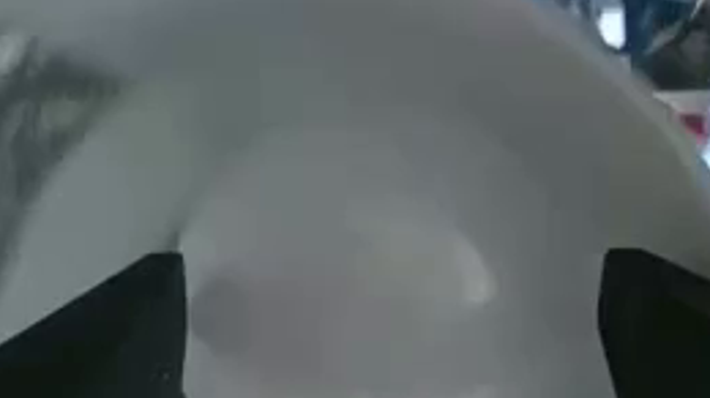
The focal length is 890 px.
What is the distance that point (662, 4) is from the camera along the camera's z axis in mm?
3384

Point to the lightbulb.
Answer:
(342, 328)

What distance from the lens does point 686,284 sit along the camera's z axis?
9.5 cm

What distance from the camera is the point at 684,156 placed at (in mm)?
103

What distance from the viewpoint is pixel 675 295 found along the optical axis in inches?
3.61
